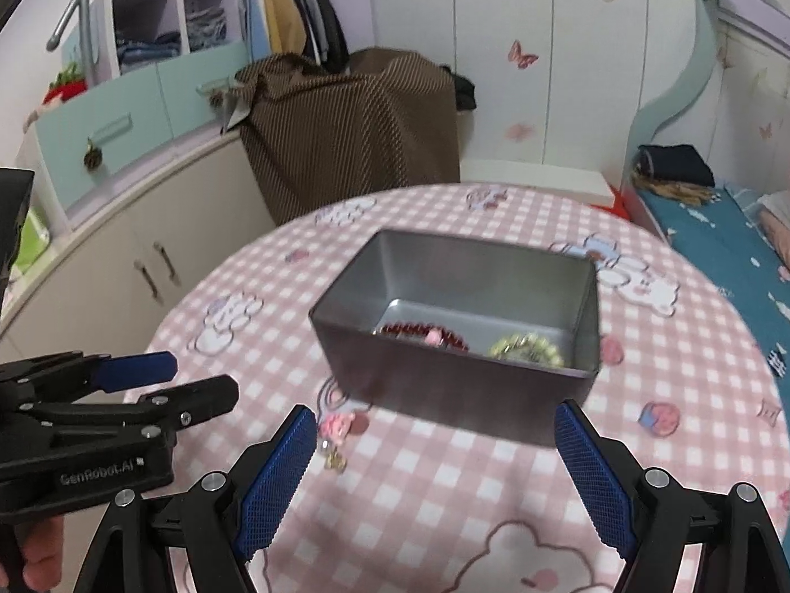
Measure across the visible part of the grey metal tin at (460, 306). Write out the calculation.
Physical span ≈ 11.7 cm
Endpoints: (440, 423), (472, 238)
Span in the image = √((472 − 440)² + (423 − 238)²) = 188 px
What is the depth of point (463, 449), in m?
0.188
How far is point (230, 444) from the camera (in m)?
0.192
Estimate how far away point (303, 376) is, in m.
0.233
